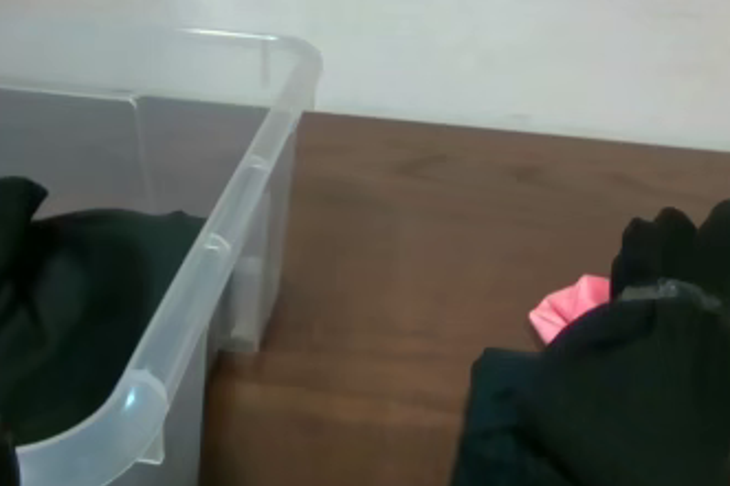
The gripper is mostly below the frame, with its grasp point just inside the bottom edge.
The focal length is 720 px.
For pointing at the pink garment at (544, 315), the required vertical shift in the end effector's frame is down.
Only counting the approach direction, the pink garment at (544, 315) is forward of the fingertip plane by 0.23 metres.
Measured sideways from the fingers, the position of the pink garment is 0.09 metres to the right.
